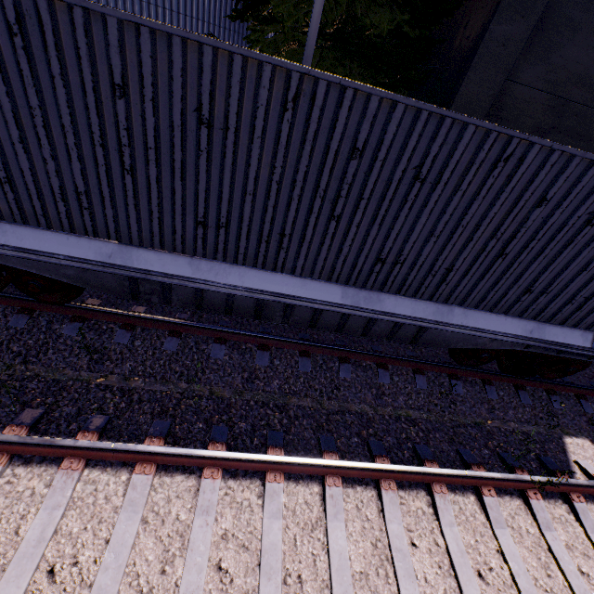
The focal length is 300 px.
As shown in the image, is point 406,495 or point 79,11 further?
point 406,495

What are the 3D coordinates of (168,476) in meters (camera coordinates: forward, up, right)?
(3.55, -2.15, -1.54)

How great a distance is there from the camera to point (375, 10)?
289 inches

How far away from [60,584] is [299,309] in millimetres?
3835

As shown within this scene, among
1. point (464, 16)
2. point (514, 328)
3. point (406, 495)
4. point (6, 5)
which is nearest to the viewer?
point (6, 5)

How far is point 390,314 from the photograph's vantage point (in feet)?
15.2

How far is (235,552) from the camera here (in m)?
3.18

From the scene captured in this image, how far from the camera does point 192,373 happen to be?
4.78 meters

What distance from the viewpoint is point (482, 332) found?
4.93 m

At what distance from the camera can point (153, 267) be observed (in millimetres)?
4059

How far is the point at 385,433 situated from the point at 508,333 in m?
2.65

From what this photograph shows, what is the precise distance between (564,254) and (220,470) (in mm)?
5518

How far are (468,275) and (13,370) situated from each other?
6.73 meters

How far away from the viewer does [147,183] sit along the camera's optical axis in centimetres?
355

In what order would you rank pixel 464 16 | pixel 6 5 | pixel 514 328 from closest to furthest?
pixel 6 5
pixel 514 328
pixel 464 16

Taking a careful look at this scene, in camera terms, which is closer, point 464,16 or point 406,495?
point 406,495

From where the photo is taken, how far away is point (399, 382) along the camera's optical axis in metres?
5.61

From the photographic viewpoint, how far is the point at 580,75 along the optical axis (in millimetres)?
6805

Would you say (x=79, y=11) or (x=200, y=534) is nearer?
(x=79, y=11)

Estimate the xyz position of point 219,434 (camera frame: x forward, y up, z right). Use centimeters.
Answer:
(399, -185, -104)

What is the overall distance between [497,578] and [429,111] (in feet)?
17.8

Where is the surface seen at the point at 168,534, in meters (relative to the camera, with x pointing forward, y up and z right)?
(3.16, -2.52, -1.37)

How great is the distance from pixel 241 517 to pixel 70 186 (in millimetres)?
4393
